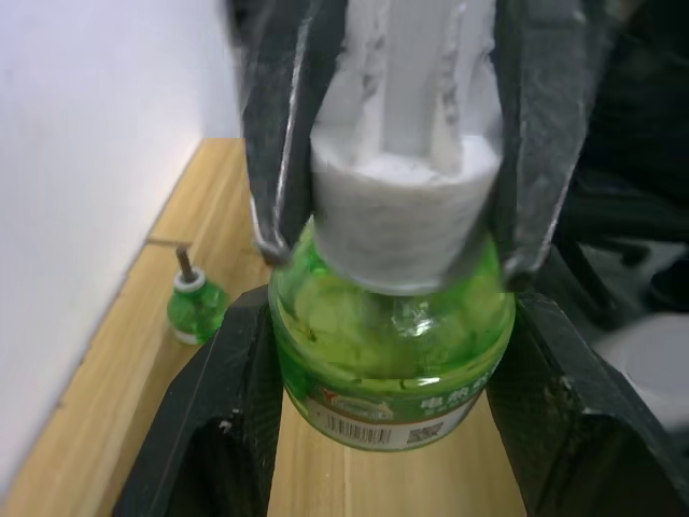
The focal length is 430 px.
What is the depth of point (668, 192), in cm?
79.6
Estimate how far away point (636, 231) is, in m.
0.82
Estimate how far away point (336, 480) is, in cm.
24.1
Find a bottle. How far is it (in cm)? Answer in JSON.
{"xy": [385, 372], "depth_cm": 6.1}
